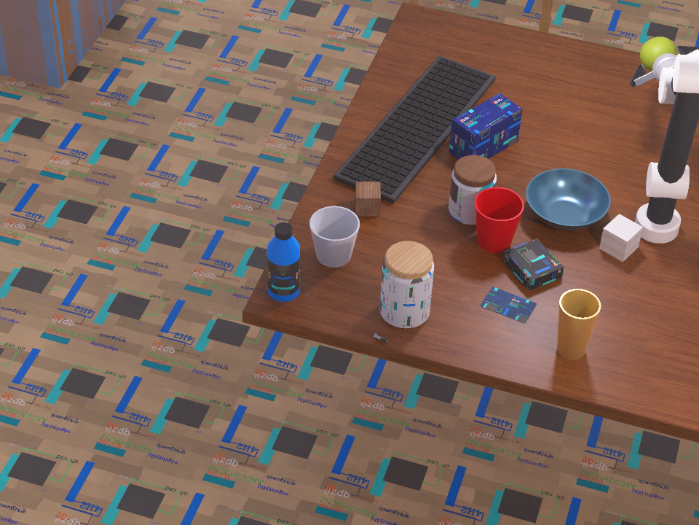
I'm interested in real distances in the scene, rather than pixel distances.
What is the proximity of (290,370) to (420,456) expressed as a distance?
1.216 feet

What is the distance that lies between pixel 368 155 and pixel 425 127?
141 millimetres

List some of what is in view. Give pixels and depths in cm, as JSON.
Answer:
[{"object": "cup", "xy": [497, 218], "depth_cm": 275.2}, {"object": "block", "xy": [620, 238], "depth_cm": 269.0}]

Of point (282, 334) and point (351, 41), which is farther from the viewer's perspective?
point (351, 41)

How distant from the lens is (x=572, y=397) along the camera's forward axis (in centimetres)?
249.4

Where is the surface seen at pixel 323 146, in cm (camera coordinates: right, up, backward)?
(-6.8, 30.4, -396.2)

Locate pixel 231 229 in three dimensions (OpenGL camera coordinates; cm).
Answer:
(-29.3, 8.2, -373.4)

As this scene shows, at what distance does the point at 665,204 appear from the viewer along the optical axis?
8.876ft

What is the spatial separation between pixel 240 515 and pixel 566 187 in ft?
3.179

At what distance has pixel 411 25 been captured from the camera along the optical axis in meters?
3.204

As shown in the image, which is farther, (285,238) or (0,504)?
(0,504)

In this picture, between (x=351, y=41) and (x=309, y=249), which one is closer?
(x=309, y=249)

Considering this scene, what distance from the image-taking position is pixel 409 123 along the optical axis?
2950 millimetres

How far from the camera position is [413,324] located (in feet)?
8.467

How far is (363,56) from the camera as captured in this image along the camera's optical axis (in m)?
4.239

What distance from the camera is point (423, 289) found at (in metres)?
2.527

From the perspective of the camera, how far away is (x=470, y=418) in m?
3.333

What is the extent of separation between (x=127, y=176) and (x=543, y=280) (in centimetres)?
152.7
